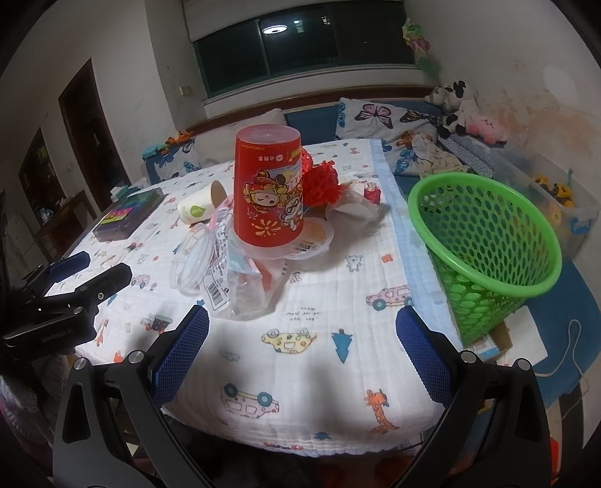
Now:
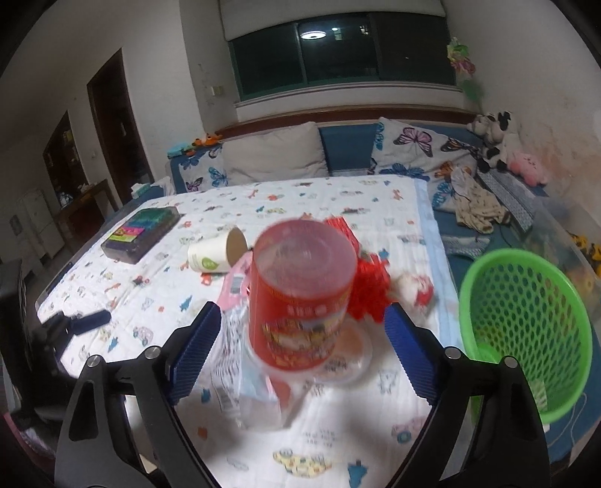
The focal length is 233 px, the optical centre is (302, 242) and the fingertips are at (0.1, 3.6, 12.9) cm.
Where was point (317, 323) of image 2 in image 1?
[279, 172]
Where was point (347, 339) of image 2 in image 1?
[312, 229]
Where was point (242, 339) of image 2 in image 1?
[228, 237]
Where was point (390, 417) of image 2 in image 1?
[362, 289]
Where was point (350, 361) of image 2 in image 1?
[318, 243]
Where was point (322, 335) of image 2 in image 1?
[285, 189]
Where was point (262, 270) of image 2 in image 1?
[241, 140]
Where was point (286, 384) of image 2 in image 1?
[267, 271]
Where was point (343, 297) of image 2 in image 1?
[296, 154]
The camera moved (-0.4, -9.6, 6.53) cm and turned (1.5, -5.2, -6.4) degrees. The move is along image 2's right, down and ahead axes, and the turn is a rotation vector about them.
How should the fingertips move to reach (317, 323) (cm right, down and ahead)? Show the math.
Same point in image 1: (279, 172)
Lens distortion: small
With the camera's turn undone = (279, 172) rotated by (-1.5, 5.2, 6.4) degrees = (308, 178)
Disparity in y = 178 − 323 = -145 px
Pixels from centre = 178 − 242 = -64 px
Depth = (focal length × move down − pixels from centre × move ahead) ÷ disparity = (233 × (-9.6) − (-64) × 6.53) ÷ (-145) = (-2236.8 − (-417.92)) ÷ (-145) = -1818.88 ÷ (-145) = 12.5 cm
Right of the camera ≈ 0.9 cm
Down from the camera ≈ 4.6 cm
Offset = (right, down, depth) − fingertips = (0.9, 4.6, 12.5) − (0.1, 3.6, 12.9) = (0.8, 1.0, -0.4) cm
Would closing now pinch that exact spot? yes
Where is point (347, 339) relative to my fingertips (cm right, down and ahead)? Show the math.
Same point in image 1: (312, 229)
Lens distortion: too large to triangulate
Estimated depth ≈ 19.7 cm
Right of the camera ≈ 4.1 cm
Down from the camera ≈ 9.0 cm
Offset = (right, down, depth) − fingertips = (4.1, 9.0, 19.7) − (0.1, 3.6, 12.9) = (4.0, 5.4, 6.8) cm
Would closing now pinch that exact spot? no
